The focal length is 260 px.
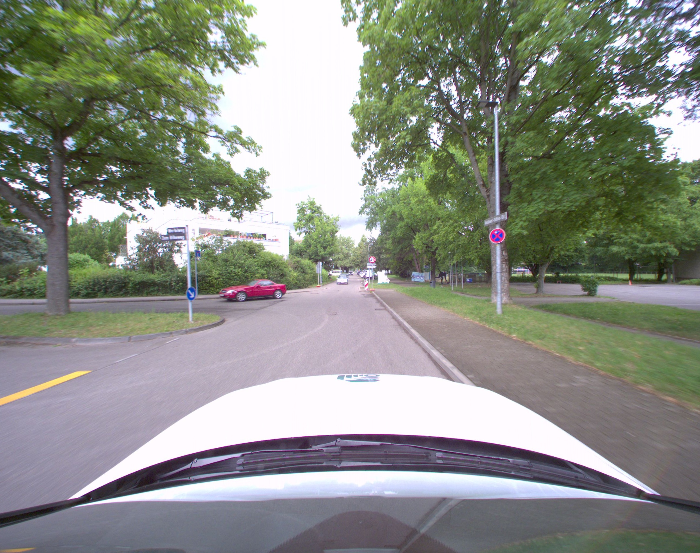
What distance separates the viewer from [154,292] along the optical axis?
16.8m

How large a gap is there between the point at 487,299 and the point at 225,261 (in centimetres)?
1718

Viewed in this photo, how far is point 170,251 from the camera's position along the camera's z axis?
763 inches

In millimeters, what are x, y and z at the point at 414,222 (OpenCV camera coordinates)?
(7374, -6487, 32556)

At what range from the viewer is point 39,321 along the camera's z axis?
748 cm

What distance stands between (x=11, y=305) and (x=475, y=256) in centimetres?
2914

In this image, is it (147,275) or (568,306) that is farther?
(147,275)

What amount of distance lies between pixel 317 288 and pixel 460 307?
67.5ft

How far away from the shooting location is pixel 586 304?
14.4 m

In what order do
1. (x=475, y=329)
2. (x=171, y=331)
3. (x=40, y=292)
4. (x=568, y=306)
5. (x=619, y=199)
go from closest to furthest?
1. (x=475, y=329)
2. (x=171, y=331)
3. (x=619, y=199)
4. (x=568, y=306)
5. (x=40, y=292)

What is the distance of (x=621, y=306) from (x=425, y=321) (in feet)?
42.8

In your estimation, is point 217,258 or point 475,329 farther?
point 217,258

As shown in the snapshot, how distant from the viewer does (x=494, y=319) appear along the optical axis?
6806mm

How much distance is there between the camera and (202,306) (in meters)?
13.3

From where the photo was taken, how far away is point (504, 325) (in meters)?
6.25

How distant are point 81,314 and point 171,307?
493cm

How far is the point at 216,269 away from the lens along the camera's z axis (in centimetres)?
1926

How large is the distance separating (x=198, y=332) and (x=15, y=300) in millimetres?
16673

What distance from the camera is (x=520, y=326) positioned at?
599 centimetres

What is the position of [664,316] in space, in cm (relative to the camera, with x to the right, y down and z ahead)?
(1244, 165, 1052)

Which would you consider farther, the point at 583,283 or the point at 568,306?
the point at 583,283

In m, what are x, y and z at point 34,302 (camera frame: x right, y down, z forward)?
(-17.04, 1.41, 13.91)

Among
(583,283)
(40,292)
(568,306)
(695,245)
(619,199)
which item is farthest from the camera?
(695,245)
